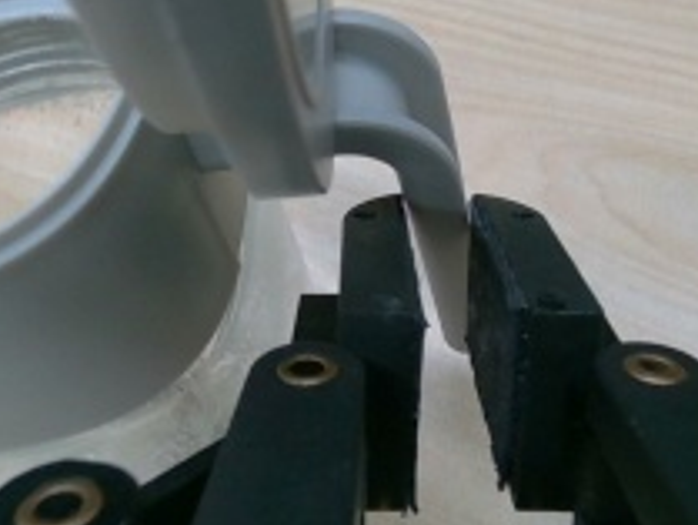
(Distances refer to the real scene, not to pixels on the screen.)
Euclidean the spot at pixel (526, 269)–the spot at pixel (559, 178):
12 cm
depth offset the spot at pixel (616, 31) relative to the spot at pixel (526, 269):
14 cm
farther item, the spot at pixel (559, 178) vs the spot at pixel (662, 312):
the spot at pixel (559, 178)
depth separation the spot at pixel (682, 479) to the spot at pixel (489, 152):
14 cm
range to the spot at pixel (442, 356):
17 cm
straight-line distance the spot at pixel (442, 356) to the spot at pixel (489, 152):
6 cm
